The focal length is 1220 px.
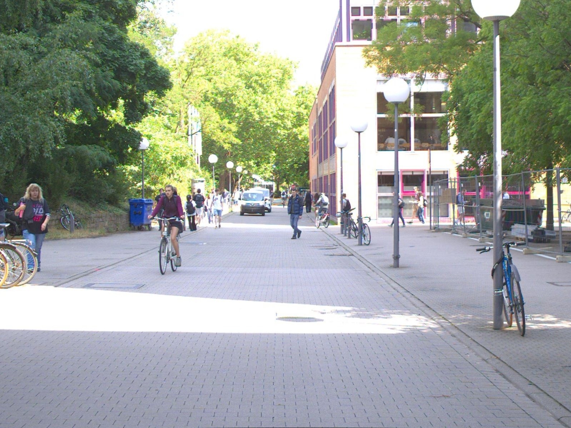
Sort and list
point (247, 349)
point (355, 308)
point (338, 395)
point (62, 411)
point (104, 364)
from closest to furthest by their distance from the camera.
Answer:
point (62, 411)
point (338, 395)
point (104, 364)
point (247, 349)
point (355, 308)

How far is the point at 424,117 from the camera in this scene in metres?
62.4

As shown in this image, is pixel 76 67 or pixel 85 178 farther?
pixel 85 178

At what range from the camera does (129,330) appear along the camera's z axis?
14.0 meters

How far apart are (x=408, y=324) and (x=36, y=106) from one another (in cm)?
2342

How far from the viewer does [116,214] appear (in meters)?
49.1

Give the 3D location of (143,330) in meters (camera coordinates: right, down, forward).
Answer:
(-1.62, 1.32, 14.00)

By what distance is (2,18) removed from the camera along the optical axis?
119ft

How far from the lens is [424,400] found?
932 centimetres

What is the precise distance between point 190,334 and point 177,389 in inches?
155

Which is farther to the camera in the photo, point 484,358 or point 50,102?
point 50,102

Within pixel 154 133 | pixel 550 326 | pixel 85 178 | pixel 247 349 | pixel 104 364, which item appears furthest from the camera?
pixel 154 133

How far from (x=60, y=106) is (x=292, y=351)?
25773 millimetres

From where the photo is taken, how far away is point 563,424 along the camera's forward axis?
854cm

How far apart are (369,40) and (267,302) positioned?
45.9 metres

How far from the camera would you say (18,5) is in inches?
1385

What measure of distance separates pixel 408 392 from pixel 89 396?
250cm

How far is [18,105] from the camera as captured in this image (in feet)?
113

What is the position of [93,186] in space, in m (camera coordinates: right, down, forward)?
(-7.64, -1.07, 48.65)

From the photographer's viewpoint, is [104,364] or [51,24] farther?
[51,24]

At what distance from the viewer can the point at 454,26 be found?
50.0m

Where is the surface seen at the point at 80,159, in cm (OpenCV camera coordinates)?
(-741, -196, 4429)

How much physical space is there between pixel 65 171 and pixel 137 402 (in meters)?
37.7
